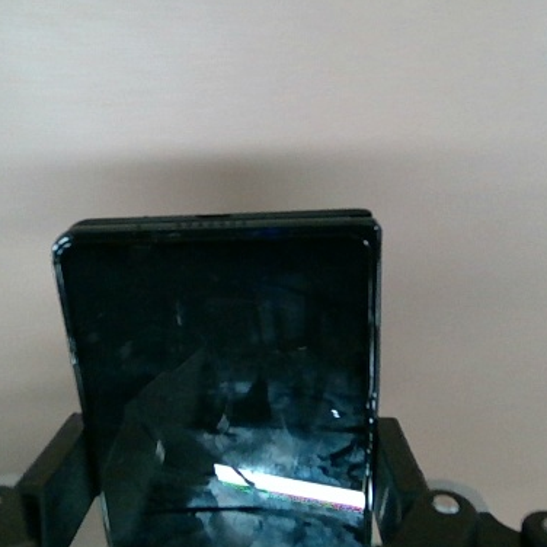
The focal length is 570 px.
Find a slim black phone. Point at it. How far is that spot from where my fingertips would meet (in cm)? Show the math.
Where the fingertips would meet: at (234, 438), depth ≈ 16.4 cm
Slim black phone: at (224, 330), depth ≈ 13.0 cm
Forward = object depth − fingertip depth = 13.0 − 16.4 = -3.4 cm
Right of the fingertips ≈ 0.0 cm
Down from the fingertips ≈ -3.8 cm
Total distance = √(forward² + right² + down²) = √((-3.4)² + 0.0² + (-3.8)²) = 5.1 cm
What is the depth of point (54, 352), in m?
0.24
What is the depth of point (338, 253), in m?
0.12
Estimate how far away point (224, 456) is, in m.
0.14
